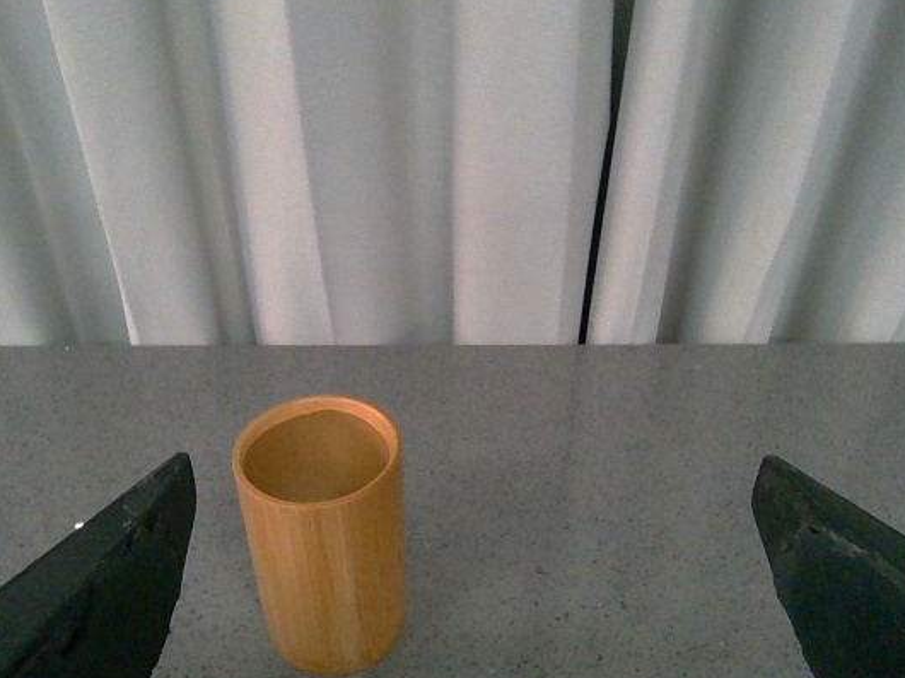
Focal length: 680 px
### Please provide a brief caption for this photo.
Orange cylindrical cup before a pale curtain

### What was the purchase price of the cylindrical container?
The price of the container cannot be determined from the photo.

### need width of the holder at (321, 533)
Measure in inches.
around 3.0 inches

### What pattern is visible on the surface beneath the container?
Fine speckles

